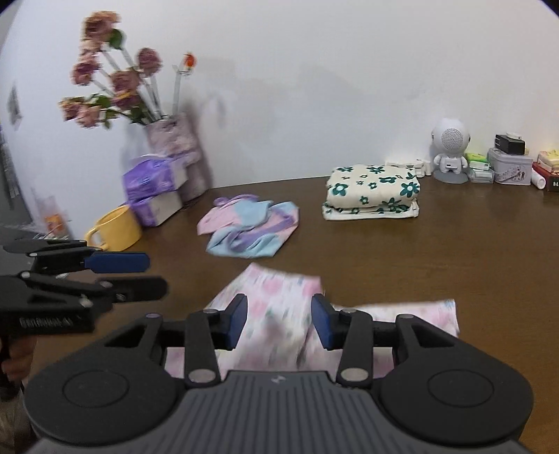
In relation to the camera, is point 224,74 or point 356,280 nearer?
point 356,280

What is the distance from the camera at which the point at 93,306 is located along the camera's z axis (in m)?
0.116

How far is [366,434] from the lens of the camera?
37 millimetres

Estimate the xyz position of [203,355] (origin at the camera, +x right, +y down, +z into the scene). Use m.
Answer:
(-0.021, 0.033, 0.064)

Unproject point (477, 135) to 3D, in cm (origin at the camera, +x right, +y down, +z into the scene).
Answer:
(45.4, -23.2, 43.6)

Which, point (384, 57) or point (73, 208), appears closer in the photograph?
point (384, 57)

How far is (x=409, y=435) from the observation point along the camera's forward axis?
35 mm

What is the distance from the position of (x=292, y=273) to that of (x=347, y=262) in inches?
2.81

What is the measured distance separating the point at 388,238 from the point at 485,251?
0.145m

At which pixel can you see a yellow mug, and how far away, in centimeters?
(115, 229), 49.9 centimeters

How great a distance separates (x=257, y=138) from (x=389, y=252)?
47.0 centimetres

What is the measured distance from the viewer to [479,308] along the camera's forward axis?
7.98 inches

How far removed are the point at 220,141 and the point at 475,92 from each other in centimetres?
67.0

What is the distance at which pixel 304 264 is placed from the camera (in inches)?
13.45

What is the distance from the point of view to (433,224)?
0.348 metres

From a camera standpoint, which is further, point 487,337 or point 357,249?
point 357,249

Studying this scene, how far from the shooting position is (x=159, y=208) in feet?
1.900

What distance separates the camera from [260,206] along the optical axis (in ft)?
1.545
